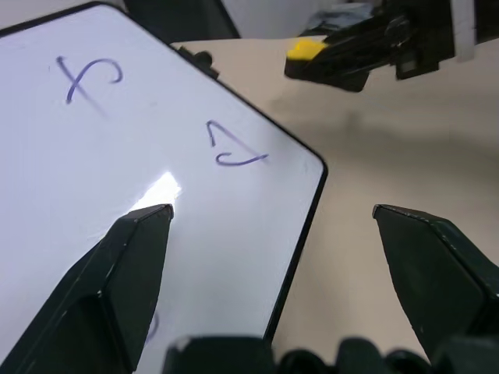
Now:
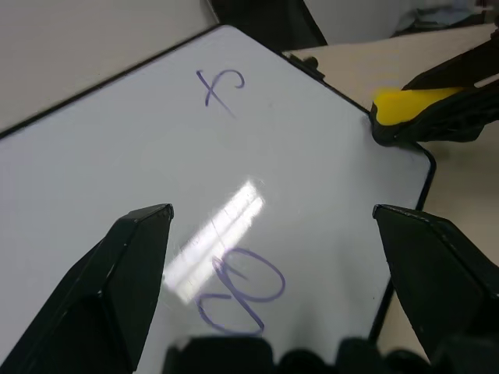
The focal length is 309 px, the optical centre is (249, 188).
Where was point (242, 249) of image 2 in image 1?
hidden
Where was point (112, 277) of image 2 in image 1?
on the gripper
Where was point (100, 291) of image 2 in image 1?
on the gripper
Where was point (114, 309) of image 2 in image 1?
on the gripper
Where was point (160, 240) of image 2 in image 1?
on the gripper
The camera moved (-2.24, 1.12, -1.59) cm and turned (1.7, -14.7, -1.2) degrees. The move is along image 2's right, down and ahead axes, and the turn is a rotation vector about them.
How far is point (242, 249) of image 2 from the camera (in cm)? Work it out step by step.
Same point in image 1: hidden, so can't triangulate
Depth by eye: about 15.3 cm
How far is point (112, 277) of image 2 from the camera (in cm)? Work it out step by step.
Same point in image 1: it moves with the camera, so can't triangulate
Depth by eye: about 6.1 cm
